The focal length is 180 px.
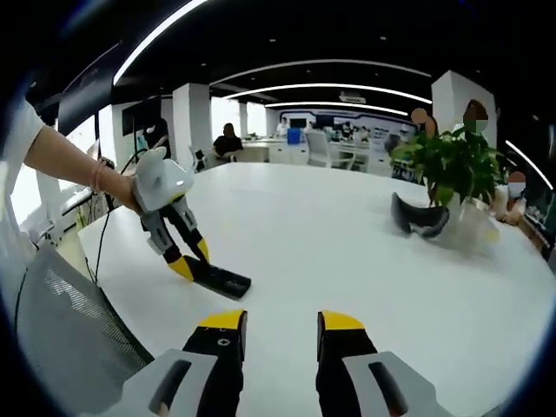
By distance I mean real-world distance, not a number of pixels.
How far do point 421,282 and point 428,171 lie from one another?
0.303 metres

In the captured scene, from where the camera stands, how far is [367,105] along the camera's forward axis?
4.159 m

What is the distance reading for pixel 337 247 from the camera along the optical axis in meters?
0.353

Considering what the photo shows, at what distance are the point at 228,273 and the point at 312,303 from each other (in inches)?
5.42

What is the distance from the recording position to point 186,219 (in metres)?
0.272

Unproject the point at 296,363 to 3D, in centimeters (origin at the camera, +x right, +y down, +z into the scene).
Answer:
(1.9, 15.6, 15.7)

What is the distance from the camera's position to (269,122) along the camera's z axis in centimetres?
482.1

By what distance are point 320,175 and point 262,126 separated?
4779mm

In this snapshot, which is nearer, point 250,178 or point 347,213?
point 347,213

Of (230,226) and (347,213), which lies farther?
(347,213)

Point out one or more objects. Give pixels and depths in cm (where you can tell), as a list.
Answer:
- bench (347, 252): 33.8 cm
- remote control (217, 279): 26.8 cm
- green potted plant (452, 165)

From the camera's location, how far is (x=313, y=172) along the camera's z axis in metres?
0.963

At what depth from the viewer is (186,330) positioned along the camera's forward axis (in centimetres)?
18.7

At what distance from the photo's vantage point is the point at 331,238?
38.3 centimetres

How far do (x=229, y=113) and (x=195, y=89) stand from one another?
170.8 centimetres

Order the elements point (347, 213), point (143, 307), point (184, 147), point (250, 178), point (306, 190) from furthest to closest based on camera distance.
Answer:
point (184, 147)
point (250, 178)
point (306, 190)
point (347, 213)
point (143, 307)

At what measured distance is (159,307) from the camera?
21.1cm

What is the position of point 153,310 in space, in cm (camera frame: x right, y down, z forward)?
(-19.0, 13.4, 20.4)
